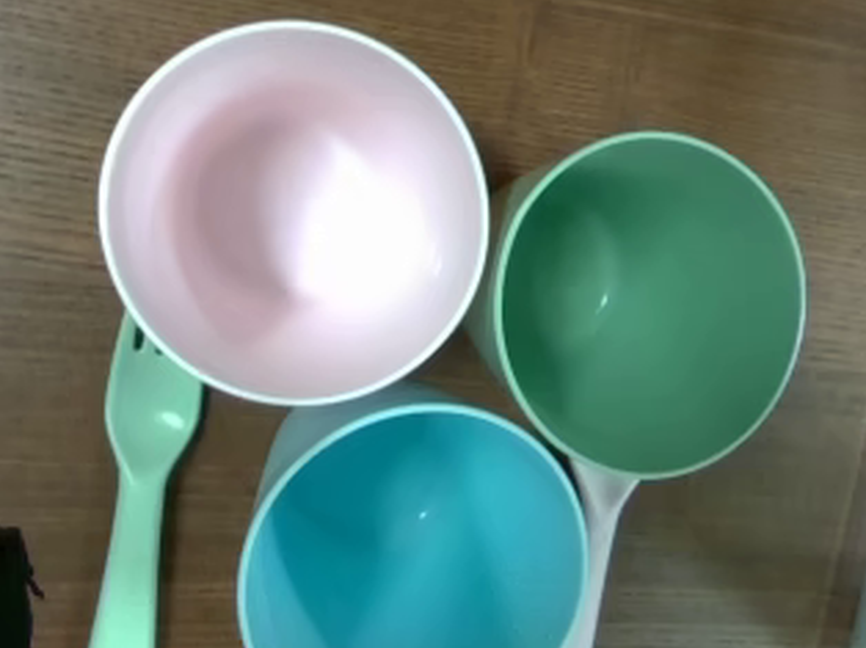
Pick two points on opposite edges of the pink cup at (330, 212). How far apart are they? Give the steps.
Real size ≈ 7.6 cm
Endpoints: (100, 212), (486, 212)
Apparent size = 486 − 100 = 386 px
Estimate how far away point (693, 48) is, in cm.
28.6
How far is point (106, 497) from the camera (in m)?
0.25
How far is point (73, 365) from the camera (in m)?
0.25
